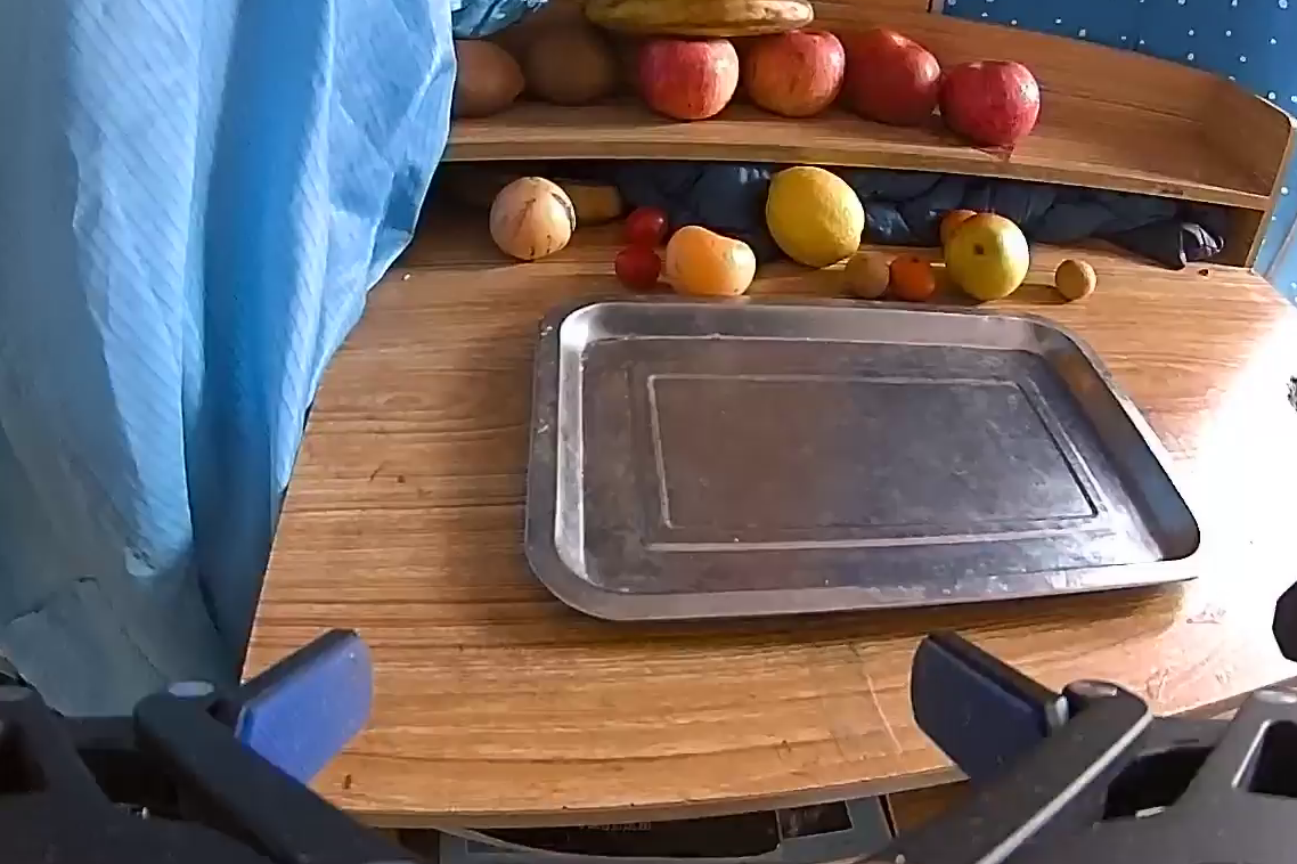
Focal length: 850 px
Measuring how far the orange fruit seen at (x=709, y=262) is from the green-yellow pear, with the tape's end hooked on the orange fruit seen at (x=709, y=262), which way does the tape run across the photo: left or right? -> Right
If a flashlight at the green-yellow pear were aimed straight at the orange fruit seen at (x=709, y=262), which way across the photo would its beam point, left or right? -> Left
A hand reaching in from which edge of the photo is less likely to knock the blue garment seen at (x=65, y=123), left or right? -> Right
